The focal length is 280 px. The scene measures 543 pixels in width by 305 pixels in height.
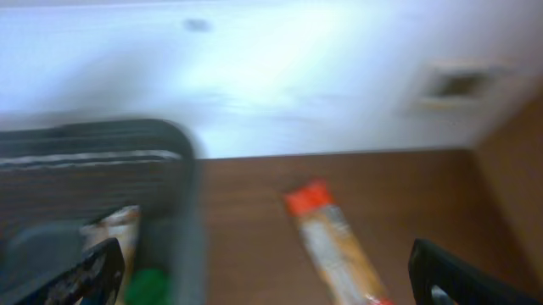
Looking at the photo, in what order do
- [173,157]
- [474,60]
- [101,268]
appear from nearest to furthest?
[101,268] < [173,157] < [474,60]

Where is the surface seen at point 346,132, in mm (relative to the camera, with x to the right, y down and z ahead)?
(162, -40, 574)

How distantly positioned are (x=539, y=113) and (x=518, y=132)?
0.050 meters

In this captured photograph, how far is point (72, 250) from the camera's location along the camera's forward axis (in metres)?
0.491

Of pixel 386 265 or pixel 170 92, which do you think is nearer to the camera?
pixel 170 92

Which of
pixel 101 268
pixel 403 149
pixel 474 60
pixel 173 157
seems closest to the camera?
pixel 101 268

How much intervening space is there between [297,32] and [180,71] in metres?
0.183

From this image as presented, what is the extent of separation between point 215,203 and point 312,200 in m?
0.198

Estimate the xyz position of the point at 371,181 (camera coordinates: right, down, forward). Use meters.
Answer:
(0.223, 0.065, 0.599)

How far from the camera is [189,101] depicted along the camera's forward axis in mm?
470

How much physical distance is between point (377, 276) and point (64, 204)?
56.8 centimetres

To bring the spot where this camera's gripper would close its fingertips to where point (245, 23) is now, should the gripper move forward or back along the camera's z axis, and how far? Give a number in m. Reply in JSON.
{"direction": "forward", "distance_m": 0.261}

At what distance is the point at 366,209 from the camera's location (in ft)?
1.858

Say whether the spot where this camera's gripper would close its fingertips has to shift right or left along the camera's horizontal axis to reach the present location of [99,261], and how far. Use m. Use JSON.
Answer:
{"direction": "left", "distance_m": 0.047}

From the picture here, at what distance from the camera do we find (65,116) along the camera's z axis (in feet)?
1.581

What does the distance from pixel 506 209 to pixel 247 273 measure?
54.2 cm

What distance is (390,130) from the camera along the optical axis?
0.578 metres

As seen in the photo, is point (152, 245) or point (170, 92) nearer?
point (170, 92)

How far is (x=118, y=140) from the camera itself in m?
0.342

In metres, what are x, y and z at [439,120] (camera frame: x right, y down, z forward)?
(0.349, -0.064, 0.559)

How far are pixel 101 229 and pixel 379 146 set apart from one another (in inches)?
23.34

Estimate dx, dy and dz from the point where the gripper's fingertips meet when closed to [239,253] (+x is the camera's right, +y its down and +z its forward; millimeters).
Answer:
(-55, 157, 423)

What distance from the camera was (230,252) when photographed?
518 millimetres

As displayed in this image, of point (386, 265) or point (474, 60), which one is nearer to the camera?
point (474, 60)

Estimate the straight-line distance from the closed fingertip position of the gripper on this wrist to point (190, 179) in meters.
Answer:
0.219

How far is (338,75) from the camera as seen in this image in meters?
0.440

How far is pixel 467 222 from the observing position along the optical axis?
554mm
